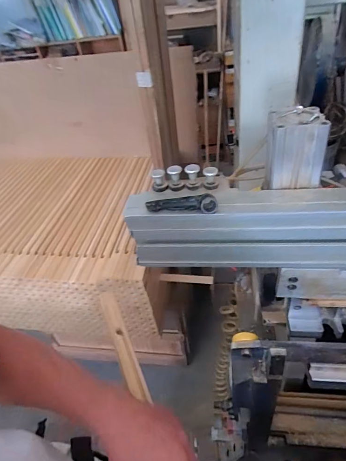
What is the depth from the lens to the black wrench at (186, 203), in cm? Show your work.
Edges: (145, 203), (217, 203)
Actual size across the view ≈ 9.2 cm
Apparent size = 217 - 145 = 72 px
Focal length ≈ 290 px
Distance from the camera = focal length * actual size / apparent size = 290 * 9.2 / 72 = 37.1 cm
